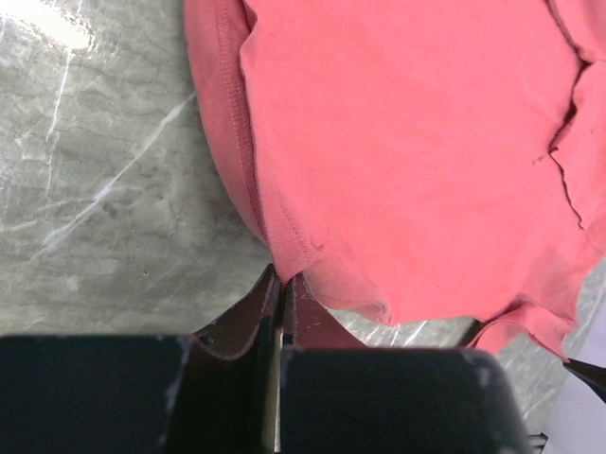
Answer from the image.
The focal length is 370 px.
**Which one is deeper in the image, the surface at (x=532, y=336) or the surface at (x=444, y=228)? Return JSON.**
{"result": "surface at (x=532, y=336)"}

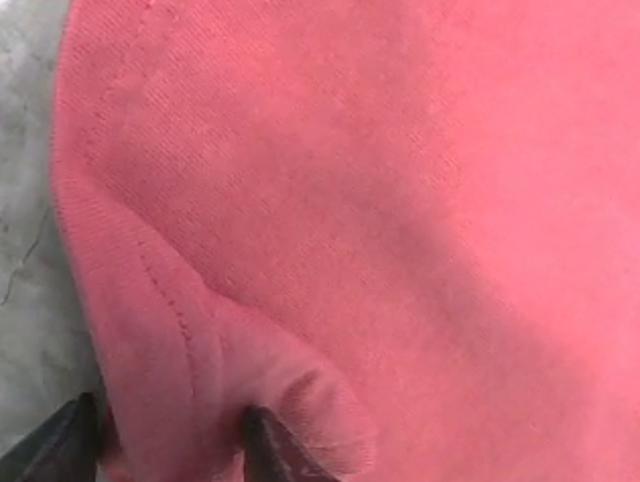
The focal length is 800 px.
**Which one is deeper in the image, the surface at (x=340, y=440) or the surface at (x=267, y=417)? Return JSON.**
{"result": "surface at (x=340, y=440)"}

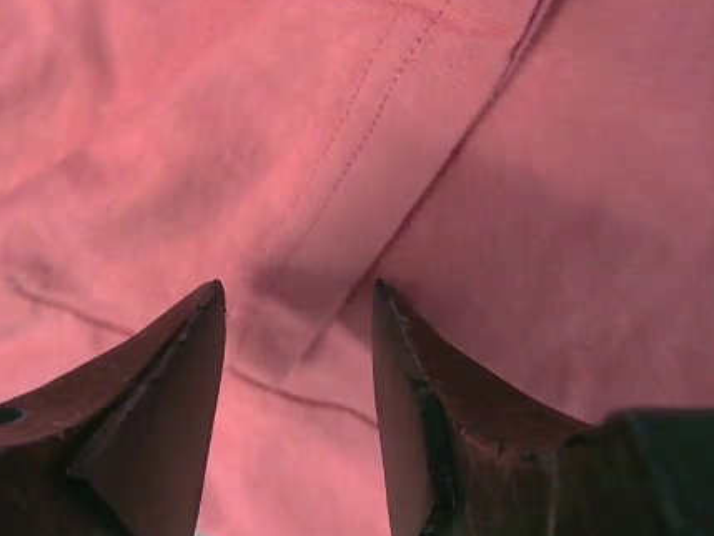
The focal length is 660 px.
**Which one is deeper in the image, the surface at (x=713, y=305) or the surface at (x=114, y=458)? Return JSON.**
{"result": "surface at (x=713, y=305)"}

